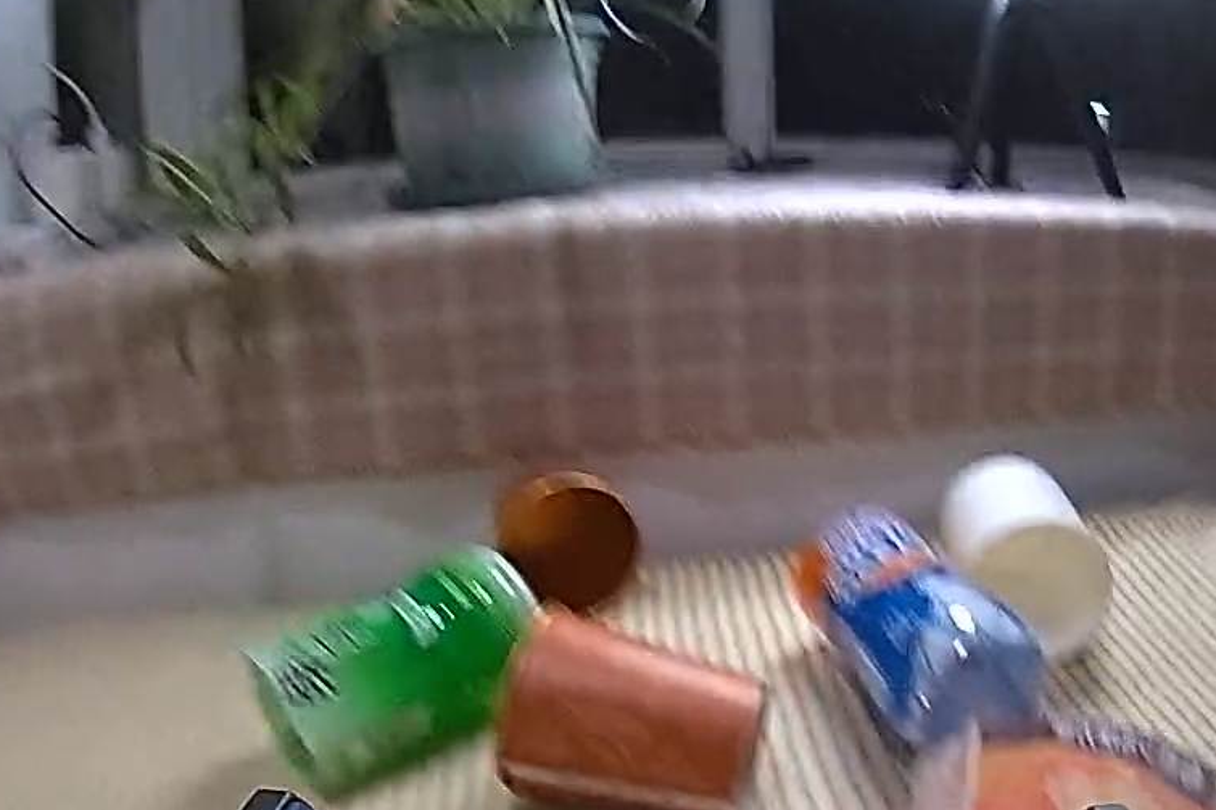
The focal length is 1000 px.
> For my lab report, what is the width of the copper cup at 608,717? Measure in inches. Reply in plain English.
The copper cup at 608,717 measures 2.3in across.
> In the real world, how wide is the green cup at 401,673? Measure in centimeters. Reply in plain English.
From the image, the width of the green cup at 401,673 is estimated at 6.6cm.
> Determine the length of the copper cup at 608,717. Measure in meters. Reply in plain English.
The actual length of the copper cup at 608,717 is close to 0.087m.
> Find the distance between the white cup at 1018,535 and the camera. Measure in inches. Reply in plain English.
In camera coordinates, the white cup at 1018,535 has a depth of 16.4in.
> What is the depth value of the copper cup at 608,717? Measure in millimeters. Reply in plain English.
In this image, the depth of the copper cup at 608,717 is roughly 329mm.
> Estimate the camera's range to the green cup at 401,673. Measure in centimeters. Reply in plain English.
The camera sees the green cup at 401,673 at a depth of 37.1cm.
